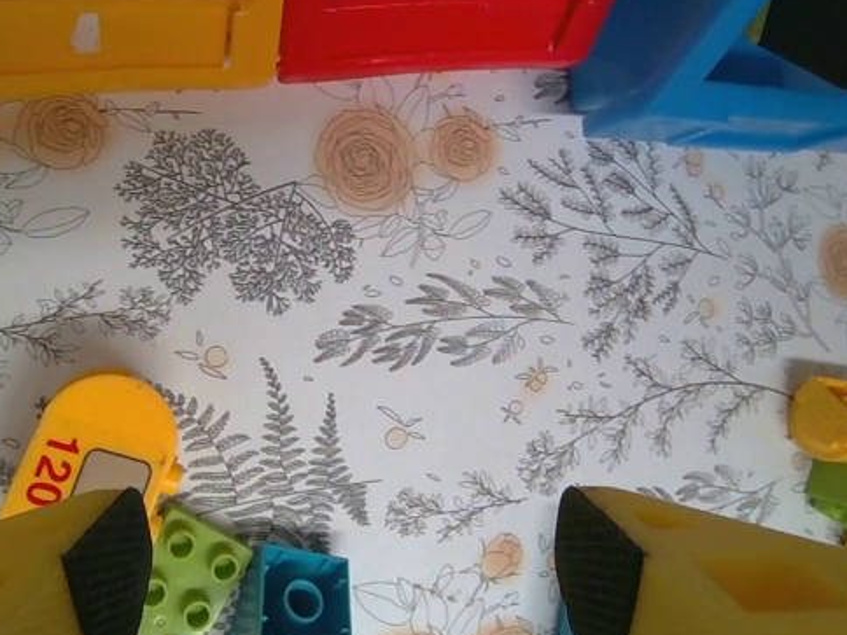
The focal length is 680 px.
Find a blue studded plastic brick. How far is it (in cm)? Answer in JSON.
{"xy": [291, 623], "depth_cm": 21.1}
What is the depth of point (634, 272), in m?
0.294
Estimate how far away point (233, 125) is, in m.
0.240
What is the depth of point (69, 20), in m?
0.183
